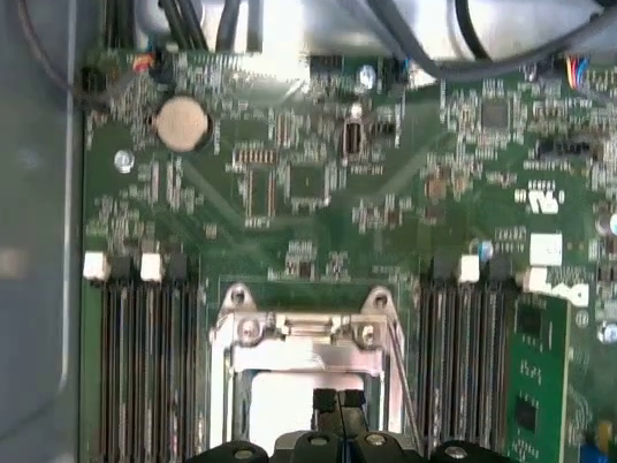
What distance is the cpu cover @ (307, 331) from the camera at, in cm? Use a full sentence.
From where the picture was taken, the cpu cover @ (307, 331) is about 17.5 cm away.
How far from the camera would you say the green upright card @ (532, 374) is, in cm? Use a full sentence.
The camera is separated from the green upright card @ (532, 374) by 16.2 cm.
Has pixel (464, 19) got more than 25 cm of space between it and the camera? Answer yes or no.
No.
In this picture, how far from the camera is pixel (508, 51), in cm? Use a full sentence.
Pixel (508, 51) appears at a camera distance of 19.4 cm.
